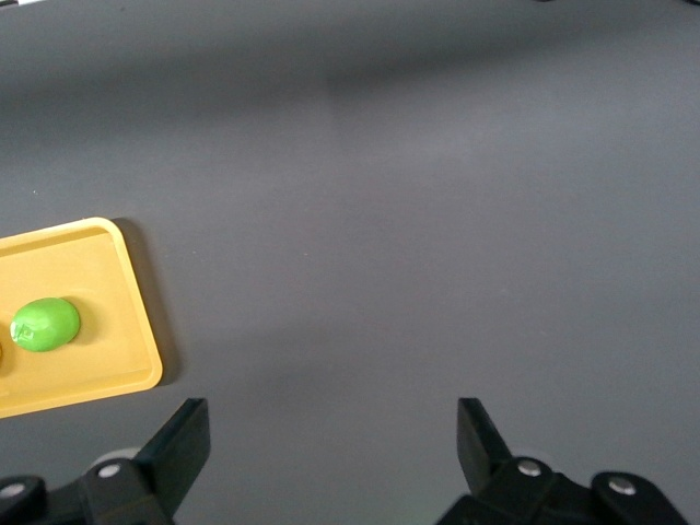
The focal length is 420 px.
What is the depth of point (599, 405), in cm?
64.1
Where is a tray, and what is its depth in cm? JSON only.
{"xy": [76, 388], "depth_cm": 66.7}
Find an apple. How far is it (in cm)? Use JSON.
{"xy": [44, 325], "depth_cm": 59.0}
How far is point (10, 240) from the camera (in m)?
0.606
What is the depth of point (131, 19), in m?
0.578
